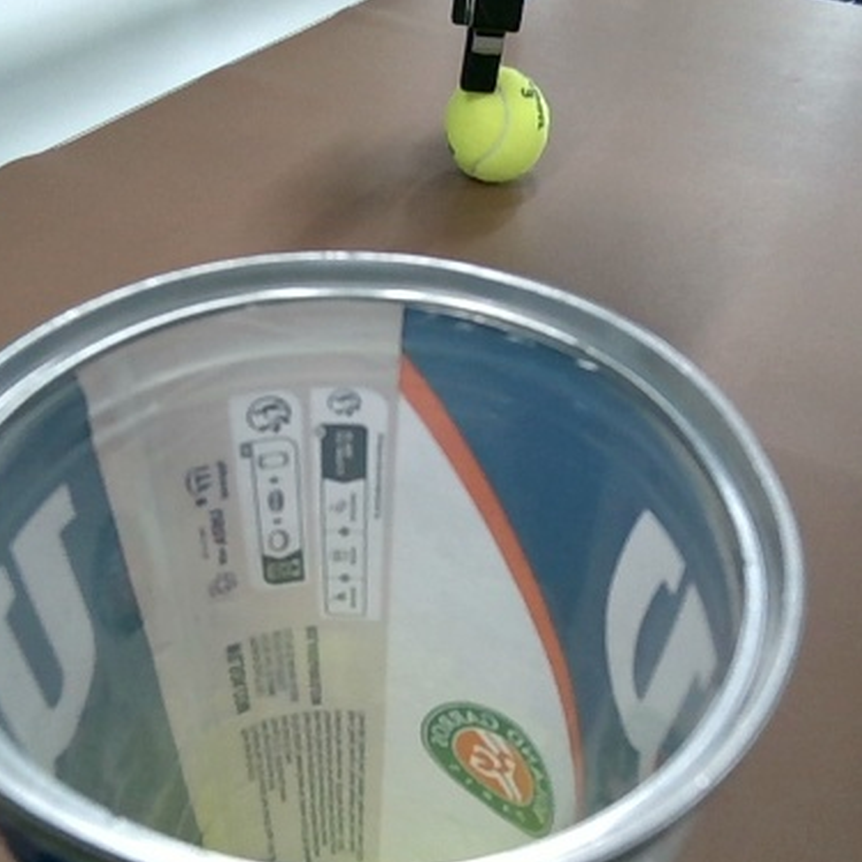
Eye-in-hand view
Of the two, the can at (336, 598) and the tennis ball at (499, 127), which is closest to the camera? The can.
Before I do anything, I need to know how wide the tennis ball at (499, 127) is. 6.3 cm.
